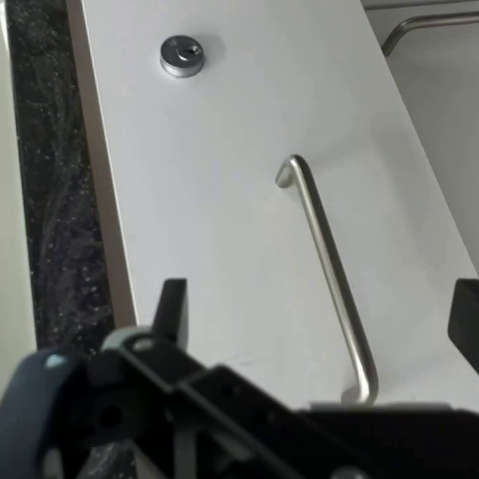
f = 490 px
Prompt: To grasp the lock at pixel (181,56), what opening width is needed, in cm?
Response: about 2.2 cm

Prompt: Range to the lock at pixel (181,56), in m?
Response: about 0.247 m

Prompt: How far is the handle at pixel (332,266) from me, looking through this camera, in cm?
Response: about 18.6 cm

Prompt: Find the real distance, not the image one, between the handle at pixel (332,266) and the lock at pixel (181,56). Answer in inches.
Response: about 5.3 in

